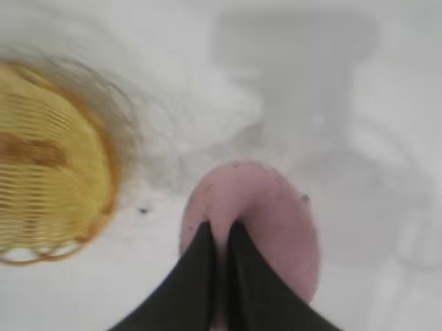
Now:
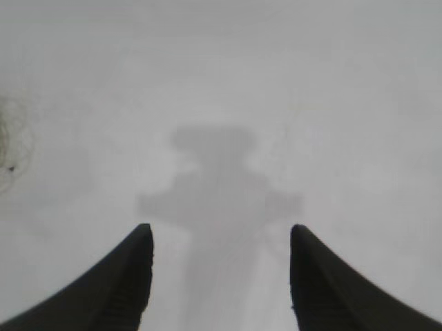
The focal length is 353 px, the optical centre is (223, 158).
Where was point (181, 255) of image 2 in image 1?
out of view
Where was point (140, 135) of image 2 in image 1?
[344, 226]
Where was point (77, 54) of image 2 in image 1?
[272, 60]
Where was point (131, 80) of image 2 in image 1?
[357, 128]
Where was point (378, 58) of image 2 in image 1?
out of view
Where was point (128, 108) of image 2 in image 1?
[337, 177]
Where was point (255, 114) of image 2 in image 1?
out of view
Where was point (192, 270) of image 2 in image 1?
out of view
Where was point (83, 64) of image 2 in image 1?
[277, 81]
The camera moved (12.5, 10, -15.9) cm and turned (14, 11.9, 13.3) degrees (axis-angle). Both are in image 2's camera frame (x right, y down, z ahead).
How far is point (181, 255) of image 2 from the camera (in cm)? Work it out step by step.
In image 1: out of view, so can't triangulate
Depth ≈ 38.1 cm
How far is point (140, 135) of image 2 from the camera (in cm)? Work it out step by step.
In image 1: (344, 226)
Lens distortion: small
Without the rotation = (344, 226) rotated by (-14, -11.9, -13.3) degrees = (295, 292)
Disparity in y = 292 - 135 = 157 px
Pixels from centre = 292 - 158 = 134 px
Depth = (focal length * move down - pixels from centre * move ahead) / disparity = (353 * 10 - 134 * (-15.9)) / 157 = (3530 - (-2130.6)) / 157 = 5660.6 / 157 = 36.1 cm
